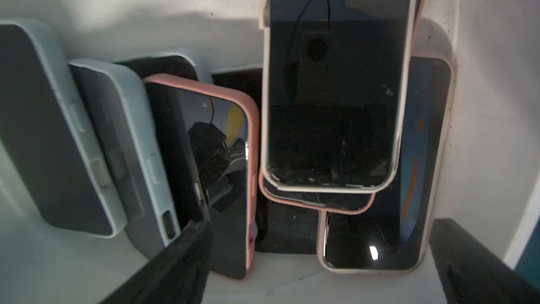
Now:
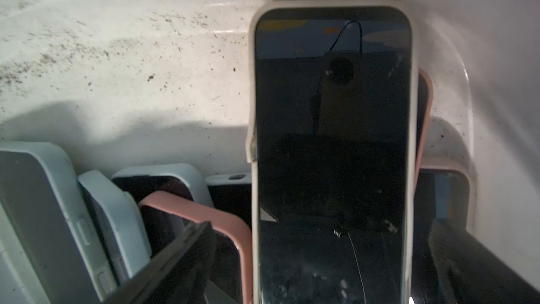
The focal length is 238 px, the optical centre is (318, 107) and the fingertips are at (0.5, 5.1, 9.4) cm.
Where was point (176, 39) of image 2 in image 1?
out of view
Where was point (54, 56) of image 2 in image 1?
out of view
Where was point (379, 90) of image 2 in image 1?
out of view
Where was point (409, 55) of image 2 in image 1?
out of view
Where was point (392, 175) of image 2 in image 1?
[392, 44]
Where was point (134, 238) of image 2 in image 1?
[141, 109]
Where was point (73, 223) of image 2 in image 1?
[67, 106]
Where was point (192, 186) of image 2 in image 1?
[198, 67]
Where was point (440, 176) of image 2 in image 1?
[427, 64]
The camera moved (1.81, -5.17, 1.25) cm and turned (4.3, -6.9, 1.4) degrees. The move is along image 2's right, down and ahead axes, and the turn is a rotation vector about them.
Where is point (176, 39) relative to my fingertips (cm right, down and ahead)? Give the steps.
In image 1: out of view, so can't triangulate
Depth ~ 13.8 cm
Right of the camera ~ -8.2 cm
Down from the camera ~ -3.7 cm
From the fingertips = (right, down, depth) - fingertips = (-8.2, -3.7, 13.8) - (0.5, 5.1, 9.4) = (-8.7, -8.8, 4.4) cm
Would the fingertips close on that exact spot? no
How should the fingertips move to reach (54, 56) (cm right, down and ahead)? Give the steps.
In image 1: out of view, so can't triangulate
Depth ~ 14.5 cm
Right of the camera ~ -16.1 cm
Down from the camera ~ -2.8 cm
From the fingertips = (right, down, depth) - fingertips = (-16.1, -2.8, 14.5) - (0.5, 5.1, 9.4) = (-16.6, -7.9, 5.1) cm
Would the fingertips close on that exact spot? no
